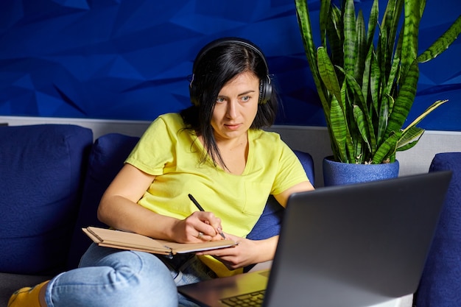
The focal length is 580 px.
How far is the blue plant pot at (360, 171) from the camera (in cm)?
172.6
